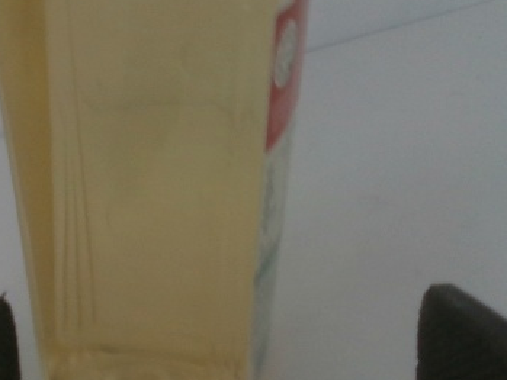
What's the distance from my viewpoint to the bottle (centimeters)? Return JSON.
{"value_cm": 23.6}
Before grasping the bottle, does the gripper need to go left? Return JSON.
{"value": true}
